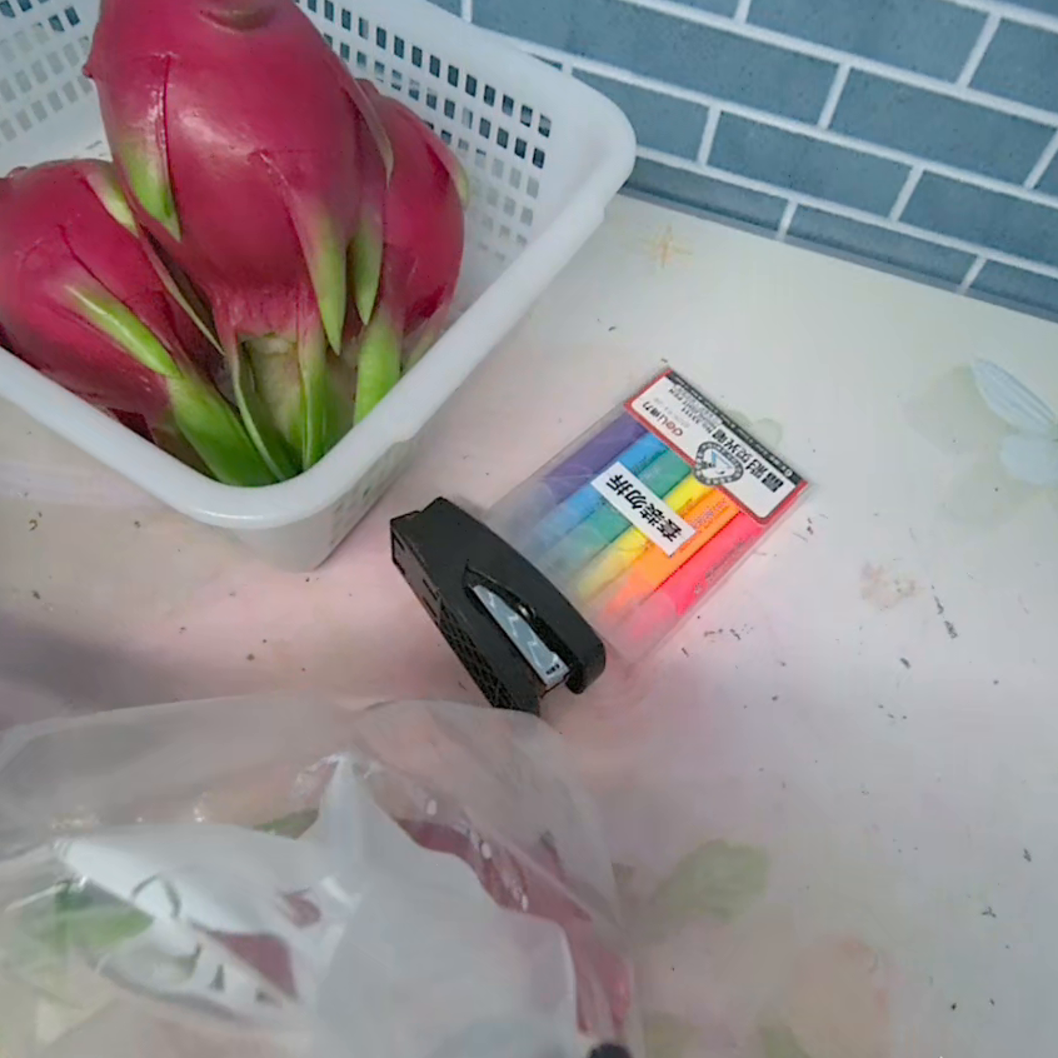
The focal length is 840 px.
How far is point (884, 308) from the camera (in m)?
0.52
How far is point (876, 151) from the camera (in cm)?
49.8
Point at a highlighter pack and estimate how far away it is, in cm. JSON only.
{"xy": [614, 538], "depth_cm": 39.7}
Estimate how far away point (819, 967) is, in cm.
33.1
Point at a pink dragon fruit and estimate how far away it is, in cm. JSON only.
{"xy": [423, 179], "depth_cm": 37.2}
